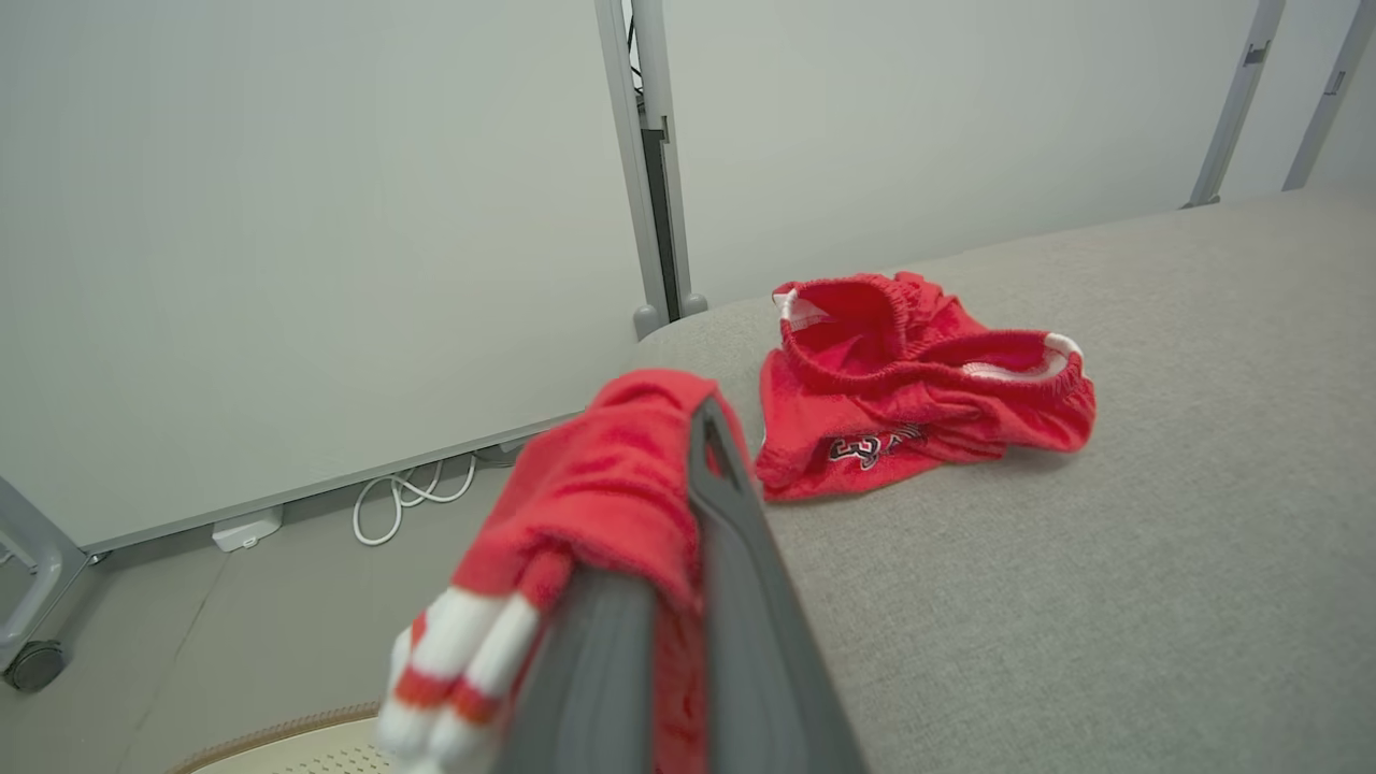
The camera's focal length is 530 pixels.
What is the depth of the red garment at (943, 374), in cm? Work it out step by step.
Real span ≈ 17.4 cm
Endpoints: (761, 394), (1082, 359)
Span in the image = sqrt((1082 - 761)^2 + (394 - 359)^2) = 323 px
Distance from the camera = focal length * real span / span in the image = 530 * 17.4 / 323 = 28.6 cm
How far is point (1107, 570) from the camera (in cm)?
24.9
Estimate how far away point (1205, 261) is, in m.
0.472
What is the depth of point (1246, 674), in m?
0.207
